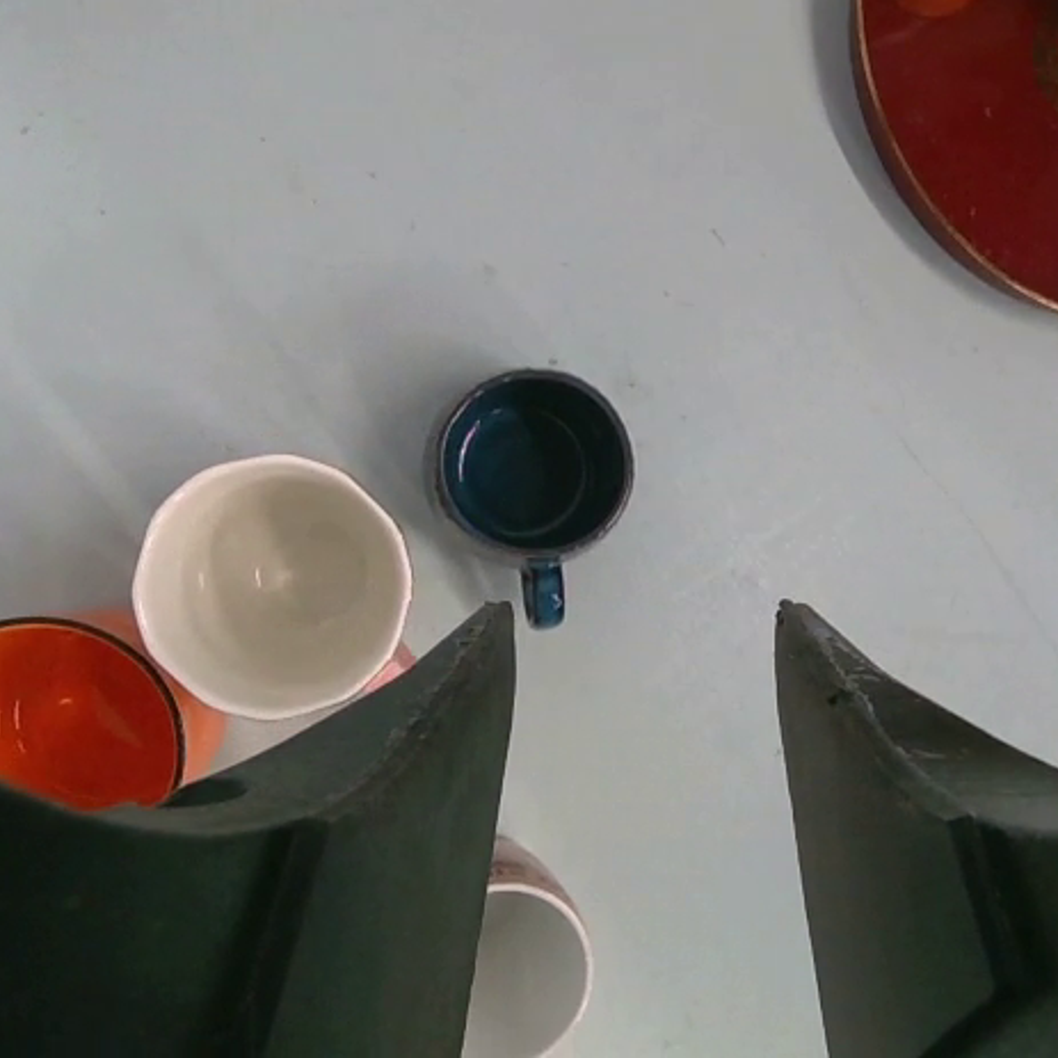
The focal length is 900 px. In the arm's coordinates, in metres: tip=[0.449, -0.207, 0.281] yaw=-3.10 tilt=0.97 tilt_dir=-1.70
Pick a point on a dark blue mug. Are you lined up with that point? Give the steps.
Dark blue mug: at (529, 453)
Spot straight below the gripper: (514, 596)
Gap right in the image ≈ 0.006 m
Gap up in the image ≈ 0.065 m
Image right, in the arm's axes = (cos(yaw), sin(yaw)) = (cos(-3.10), sin(-3.10)) = (-0.999, -0.042)
Image up, in the arm's axes = (-sin(yaw), cos(yaw)) = (0.042, -0.999)
Move = gap right × image right + gap up × image up = 0.006 × (-0.999, -0.042) + 0.065 × (0.042, -0.999) = (-0.003, -0.065) m
Target = tip + move = (0.449, -0.207) + (-0.003, -0.065) = (0.446, -0.272) m
Distance to move = √((-0.003)² + (-0.065)²) = 0.065 m
Lined up (within 0.02 m)? 0.065 ≥ 0.02, so no
